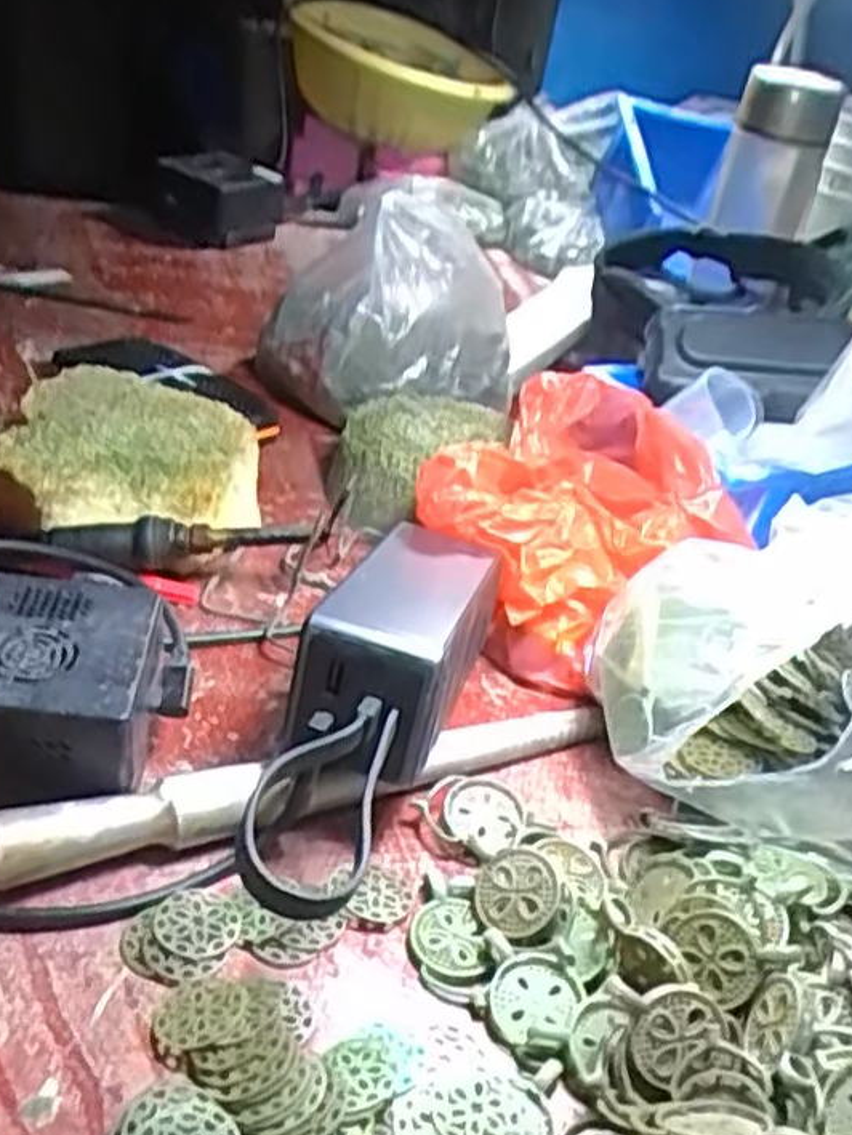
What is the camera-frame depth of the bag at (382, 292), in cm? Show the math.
Edge pixels: (257, 338), (509, 338)
Actual size parallel to the image plane ≈ 13.9 cm
Apparent size = 509 - 257 = 252 px
Focal length ≈ 1050 px
Depth = focal length · actual size / apparent size = 1050 · 13.9 / 252 = 57.9 cm
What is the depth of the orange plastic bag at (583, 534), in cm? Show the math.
Edge pixels: (486, 652), (707, 450)
Actual size parallel to the image plane ≈ 13.6 cm
Apparent size = √((707 - 486)² + (652 - 450)²) = 299 px
Depth = focal length · actual size / apparent size = 1050 · 13.6 / 299 = 47.8 cm
